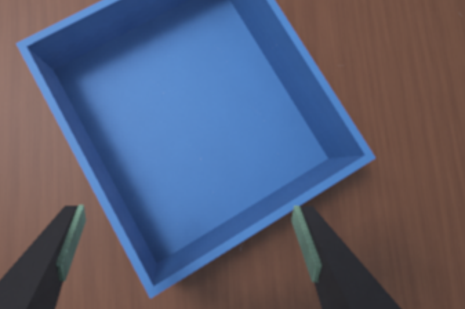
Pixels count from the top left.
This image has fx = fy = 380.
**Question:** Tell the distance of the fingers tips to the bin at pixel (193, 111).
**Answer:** 15.7 cm.

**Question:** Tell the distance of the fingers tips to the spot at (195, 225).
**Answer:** 14.6 cm.

